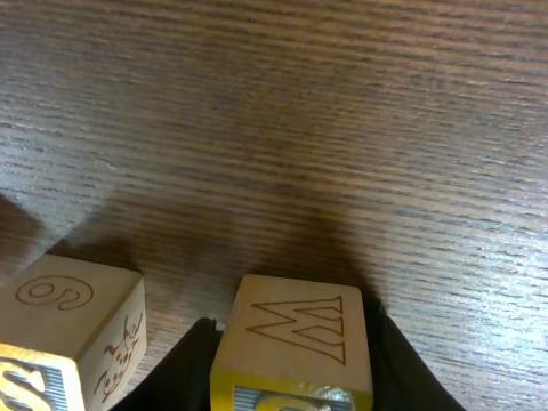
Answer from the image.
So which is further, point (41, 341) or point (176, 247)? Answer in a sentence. Seen from the camera, of point (41, 341) and point (176, 247) the further one is point (176, 247).
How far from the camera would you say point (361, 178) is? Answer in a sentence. The z-distance from the camera to point (361, 178) is 0.083 metres.
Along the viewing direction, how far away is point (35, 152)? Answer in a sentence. The depth of point (35, 152) is 0.091 metres.
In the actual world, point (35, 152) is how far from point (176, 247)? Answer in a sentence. The vector from point (35, 152) to point (176, 247) has a length of 0.042 metres.
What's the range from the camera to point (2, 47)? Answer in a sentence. The distance from the camera to point (2, 47) is 0.082 metres.
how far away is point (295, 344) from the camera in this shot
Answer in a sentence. From the lens, point (295, 344) is about 0.074 metres away.
